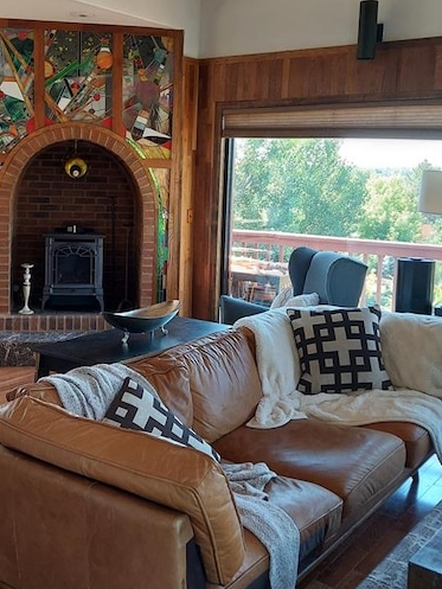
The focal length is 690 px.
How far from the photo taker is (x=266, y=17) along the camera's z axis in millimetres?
5322

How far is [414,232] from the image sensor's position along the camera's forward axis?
5.16 metres

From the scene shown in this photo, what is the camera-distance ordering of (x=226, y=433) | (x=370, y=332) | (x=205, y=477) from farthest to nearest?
(x=370, y=332) → (x=226, y=433) → (x=205, y=477)

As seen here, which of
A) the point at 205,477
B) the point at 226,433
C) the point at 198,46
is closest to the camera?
the point at 205,477

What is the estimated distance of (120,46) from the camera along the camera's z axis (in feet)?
17.3

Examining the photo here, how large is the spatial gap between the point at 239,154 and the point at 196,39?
1036 mm

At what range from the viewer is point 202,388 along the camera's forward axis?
296 centimetres

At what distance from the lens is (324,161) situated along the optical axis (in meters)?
5.44

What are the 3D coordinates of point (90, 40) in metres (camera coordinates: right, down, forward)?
(-1.02, -1.99, 5.20)

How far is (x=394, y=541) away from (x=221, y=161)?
3.53 meters

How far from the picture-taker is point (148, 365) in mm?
2857

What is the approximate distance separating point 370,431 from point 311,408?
336mm

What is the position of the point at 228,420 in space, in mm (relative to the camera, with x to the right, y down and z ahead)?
(27, 544, 3074)

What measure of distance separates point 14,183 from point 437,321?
3.34m

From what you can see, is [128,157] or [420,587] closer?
[420,587]

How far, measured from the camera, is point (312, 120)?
17.2ft

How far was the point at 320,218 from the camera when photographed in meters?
5.58

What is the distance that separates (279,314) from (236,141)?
2.56 m

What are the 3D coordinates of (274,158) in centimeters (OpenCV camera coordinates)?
(44, -113, 566)

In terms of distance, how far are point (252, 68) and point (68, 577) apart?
435 centimetres

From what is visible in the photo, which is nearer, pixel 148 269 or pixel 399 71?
pixel 399 71

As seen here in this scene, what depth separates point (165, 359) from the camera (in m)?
2.95
